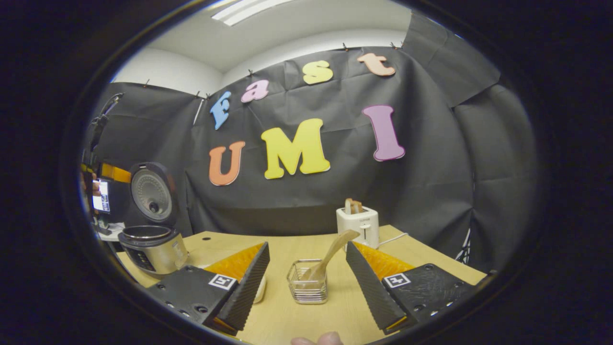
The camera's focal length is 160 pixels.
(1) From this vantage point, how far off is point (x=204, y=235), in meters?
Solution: Roughly 0.835 m
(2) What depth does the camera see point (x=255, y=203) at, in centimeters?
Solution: Roughly 84.4 cm
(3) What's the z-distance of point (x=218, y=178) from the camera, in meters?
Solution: Roughly 0.948 m
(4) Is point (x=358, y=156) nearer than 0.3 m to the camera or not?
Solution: No
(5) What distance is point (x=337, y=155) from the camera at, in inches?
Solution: Roughly 27.8 in
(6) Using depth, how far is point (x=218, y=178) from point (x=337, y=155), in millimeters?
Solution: Roughly 778 mm
